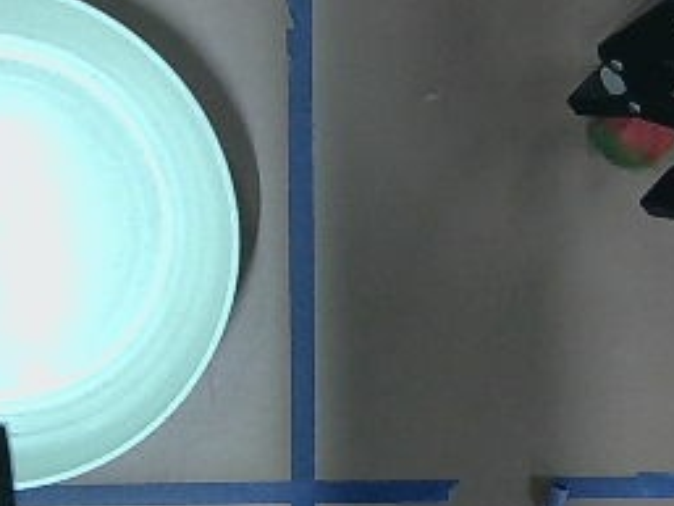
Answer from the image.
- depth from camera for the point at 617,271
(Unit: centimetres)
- 49.3 cm
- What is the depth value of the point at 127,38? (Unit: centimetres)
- 44.0 cm
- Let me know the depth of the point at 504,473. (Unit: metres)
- 0.514 m
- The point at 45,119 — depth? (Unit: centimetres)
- 45.9 cm
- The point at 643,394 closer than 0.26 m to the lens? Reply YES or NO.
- NO
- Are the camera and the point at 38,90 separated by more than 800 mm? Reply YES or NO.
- NO
